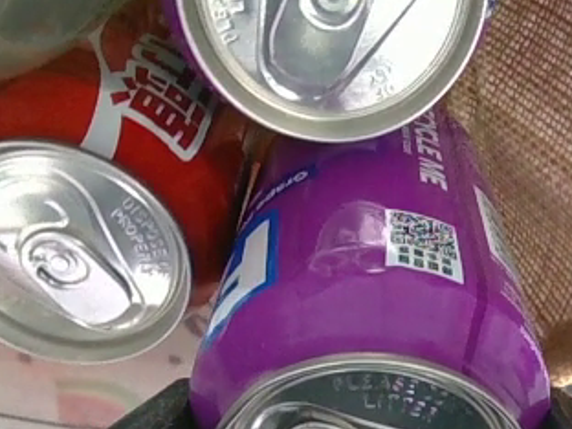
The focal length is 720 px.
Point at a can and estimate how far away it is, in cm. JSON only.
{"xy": [371, 380], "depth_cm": 10.7}
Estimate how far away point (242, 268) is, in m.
0.13
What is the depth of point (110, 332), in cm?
15.9
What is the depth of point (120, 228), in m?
0.14
